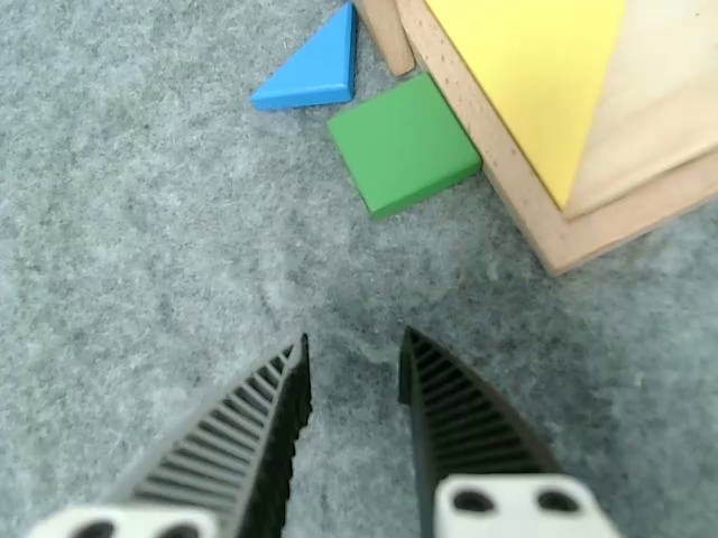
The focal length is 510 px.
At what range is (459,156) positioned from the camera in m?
0.143

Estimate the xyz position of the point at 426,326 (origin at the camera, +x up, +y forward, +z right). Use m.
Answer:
(-0.018, 0.142, 0.022)

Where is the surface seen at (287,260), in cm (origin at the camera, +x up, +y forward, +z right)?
(0.1, 15.6, -1.8)

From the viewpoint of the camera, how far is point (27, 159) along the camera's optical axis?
0.185 metres

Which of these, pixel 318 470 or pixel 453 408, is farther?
pixel 318 470

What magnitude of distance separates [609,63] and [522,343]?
7.7cm

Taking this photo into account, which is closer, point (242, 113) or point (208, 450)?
point (208, 450)

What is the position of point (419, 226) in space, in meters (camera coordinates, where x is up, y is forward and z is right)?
(0.010, 0.148, 0.021)

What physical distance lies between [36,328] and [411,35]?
0.151m

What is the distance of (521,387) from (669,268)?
4.8 centimetres

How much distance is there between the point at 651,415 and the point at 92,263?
169 mm

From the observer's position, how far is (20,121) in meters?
0.192

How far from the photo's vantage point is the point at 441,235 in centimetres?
14.5

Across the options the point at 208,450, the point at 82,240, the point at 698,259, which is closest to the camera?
the point at 208,450

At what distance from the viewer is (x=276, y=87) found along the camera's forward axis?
0.165 meters

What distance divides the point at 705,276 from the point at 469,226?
59 millimetres

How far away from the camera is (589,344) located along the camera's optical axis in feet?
0.430

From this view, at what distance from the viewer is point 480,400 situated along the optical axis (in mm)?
97

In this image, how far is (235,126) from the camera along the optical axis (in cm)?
17.2

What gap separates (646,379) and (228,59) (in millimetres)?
163

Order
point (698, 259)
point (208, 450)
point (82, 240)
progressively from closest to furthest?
point (208, 450)
point (698, 259)
point (82, 240)

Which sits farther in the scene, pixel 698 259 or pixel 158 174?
pixel 158 174

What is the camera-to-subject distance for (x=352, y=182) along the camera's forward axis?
0.520 ft
